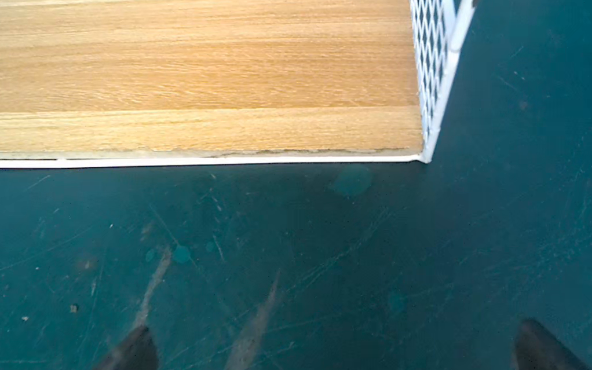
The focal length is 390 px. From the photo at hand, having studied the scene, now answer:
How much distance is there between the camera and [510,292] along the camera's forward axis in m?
0.165

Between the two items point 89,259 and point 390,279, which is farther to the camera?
point 89,259

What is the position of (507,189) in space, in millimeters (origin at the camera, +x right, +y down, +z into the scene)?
(101, 1, 179)

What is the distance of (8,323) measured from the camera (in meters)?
0.194

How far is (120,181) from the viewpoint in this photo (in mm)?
211

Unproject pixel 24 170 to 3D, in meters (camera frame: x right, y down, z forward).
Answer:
(-0.143, -0.009, 0.221)

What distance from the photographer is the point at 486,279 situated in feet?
0.552

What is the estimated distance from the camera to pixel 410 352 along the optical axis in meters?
0.164

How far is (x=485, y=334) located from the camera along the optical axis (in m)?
0.162

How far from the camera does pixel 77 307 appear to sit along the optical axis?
191 mm

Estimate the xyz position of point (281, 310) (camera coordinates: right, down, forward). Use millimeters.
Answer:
(-5, 48, 177)

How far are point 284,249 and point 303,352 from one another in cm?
4.0

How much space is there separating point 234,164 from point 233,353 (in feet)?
0.262

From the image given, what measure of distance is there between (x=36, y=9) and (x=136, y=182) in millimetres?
145

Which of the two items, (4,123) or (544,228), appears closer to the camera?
(544,228)

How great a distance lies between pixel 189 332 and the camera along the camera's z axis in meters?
0.181

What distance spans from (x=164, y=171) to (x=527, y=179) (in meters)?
0.180

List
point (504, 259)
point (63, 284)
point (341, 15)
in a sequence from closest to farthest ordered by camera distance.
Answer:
point (504, 259), point (63, 284), point (341, 15)

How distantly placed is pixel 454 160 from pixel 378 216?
0.047 metres

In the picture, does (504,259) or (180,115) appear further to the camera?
(180,115)

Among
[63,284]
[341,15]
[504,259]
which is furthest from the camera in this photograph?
[341,15]

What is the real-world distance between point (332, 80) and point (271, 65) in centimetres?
3.6

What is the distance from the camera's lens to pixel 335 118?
197 mm
